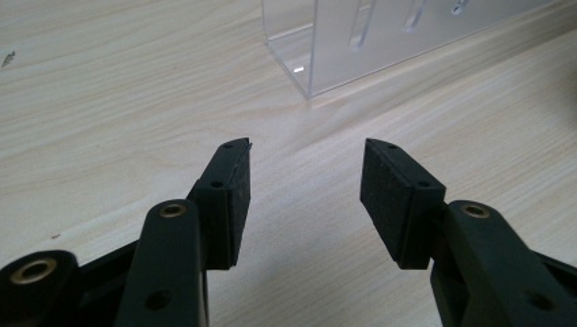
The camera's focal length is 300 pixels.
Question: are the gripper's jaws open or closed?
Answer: open

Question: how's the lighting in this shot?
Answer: it's fairly soft and even, with the tabletop clearly visible.

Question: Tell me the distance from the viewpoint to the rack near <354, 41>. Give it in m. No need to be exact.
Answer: Approximately 0.16m

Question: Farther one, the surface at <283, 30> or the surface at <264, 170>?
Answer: The surface at <283, 30>

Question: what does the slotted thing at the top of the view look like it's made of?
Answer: clear plastic, maybe acrylic

